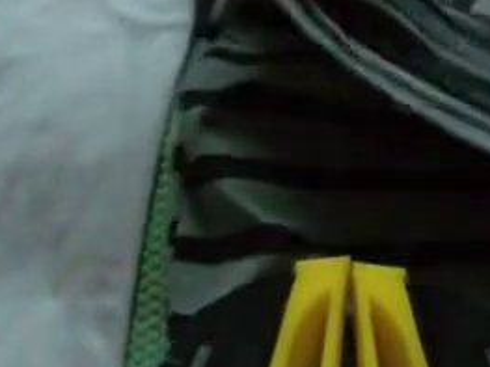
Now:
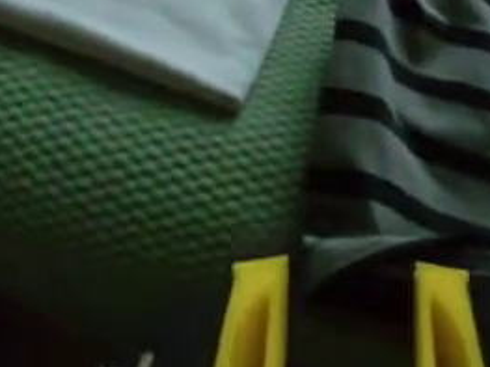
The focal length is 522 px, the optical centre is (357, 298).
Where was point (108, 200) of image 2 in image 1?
out of view
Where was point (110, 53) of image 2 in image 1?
out of view
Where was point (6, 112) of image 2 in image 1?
out of view
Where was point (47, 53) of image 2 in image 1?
out of view
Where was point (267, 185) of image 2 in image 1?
out of view
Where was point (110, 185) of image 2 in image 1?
out of view
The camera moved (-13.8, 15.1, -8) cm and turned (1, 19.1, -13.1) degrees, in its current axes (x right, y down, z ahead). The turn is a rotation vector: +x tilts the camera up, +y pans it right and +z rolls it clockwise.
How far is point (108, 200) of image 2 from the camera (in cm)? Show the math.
Same point in image 1: out of view, so can't triangulate
Estimated depth ≈ 20.6 cm
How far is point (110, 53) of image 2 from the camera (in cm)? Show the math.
Same point in image 1: out of view, so can't triangulate
Estimated depth ≈ 20.3 cm
